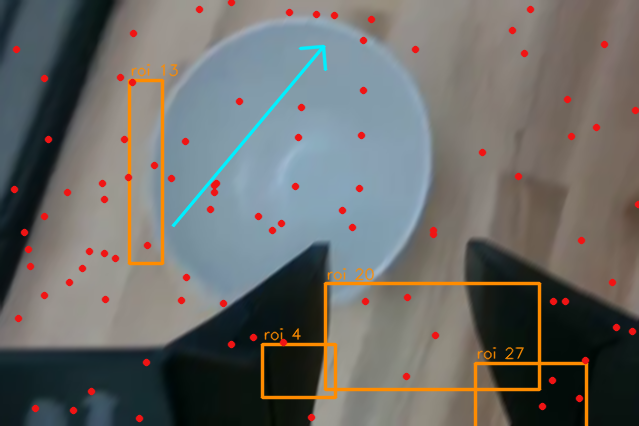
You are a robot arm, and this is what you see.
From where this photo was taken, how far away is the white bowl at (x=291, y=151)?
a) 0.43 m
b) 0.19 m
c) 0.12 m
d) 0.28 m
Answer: d
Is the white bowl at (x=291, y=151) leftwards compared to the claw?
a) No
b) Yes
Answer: b
